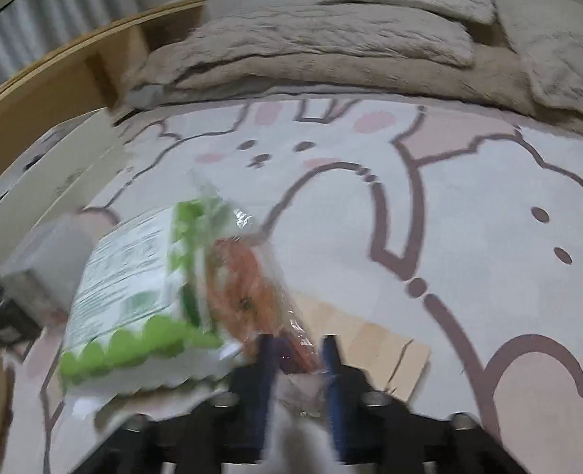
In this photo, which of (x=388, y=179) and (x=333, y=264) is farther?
(x=388, y=179)

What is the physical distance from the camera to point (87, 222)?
0.35 m

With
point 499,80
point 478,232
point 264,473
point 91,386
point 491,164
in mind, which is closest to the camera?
point 264,473

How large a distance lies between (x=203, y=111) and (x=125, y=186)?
0.22 meters

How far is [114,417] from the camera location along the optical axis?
5.75 inches

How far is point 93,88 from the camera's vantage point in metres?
0.76

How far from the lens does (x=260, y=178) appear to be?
0.982 ft

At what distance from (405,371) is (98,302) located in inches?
7.21

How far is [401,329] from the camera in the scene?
15.1 centimetres

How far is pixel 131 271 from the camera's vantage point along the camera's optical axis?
0.532ft

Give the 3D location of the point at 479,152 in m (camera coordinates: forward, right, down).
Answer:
(0.253, 0.197, -0.096)

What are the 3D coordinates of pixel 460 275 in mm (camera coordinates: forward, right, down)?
(167, 111, 22)

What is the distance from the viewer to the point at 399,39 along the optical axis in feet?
1.27

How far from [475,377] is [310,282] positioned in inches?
4.67

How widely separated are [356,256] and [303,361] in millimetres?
89

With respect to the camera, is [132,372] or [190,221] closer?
[132,372]

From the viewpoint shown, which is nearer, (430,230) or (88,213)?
(430,230)

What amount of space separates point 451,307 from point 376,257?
0.06 meters

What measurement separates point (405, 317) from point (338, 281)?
0.05 m

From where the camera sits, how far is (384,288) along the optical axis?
0.17m

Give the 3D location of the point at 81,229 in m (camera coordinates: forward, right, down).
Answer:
(0.215, -0.191, -0.012)

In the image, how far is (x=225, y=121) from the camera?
44.6 cm

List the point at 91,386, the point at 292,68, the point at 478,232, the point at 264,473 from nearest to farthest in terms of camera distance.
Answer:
the point at 264,473, the point at 91,386, the point at 478,232, the point at 292,68
